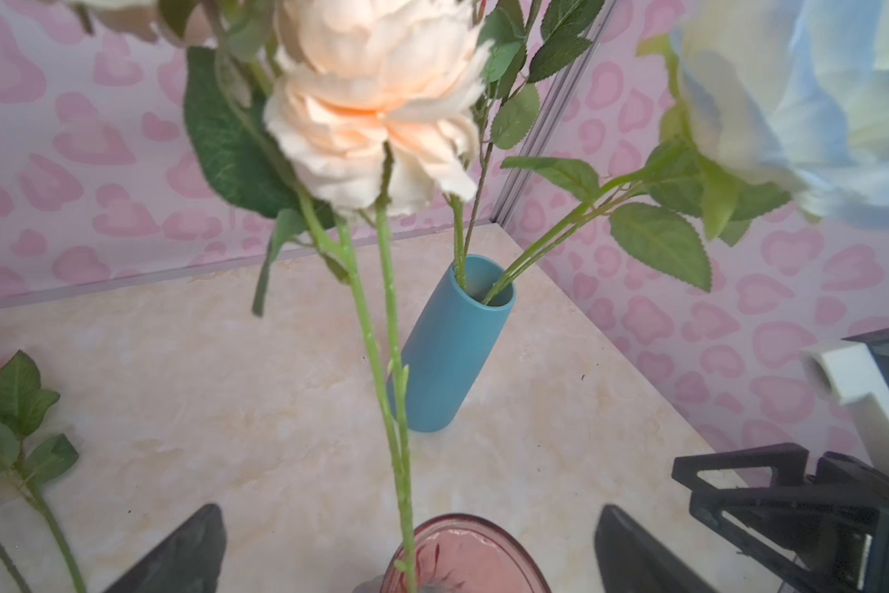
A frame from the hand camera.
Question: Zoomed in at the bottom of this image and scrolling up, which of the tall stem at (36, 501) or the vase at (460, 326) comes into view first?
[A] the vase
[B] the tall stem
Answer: [B]

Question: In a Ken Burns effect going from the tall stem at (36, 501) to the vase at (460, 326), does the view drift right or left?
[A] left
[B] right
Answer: [B]

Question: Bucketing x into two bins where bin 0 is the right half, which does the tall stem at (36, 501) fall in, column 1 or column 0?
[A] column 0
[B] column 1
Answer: [B]

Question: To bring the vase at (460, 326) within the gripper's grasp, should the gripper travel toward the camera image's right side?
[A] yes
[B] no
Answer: [A]

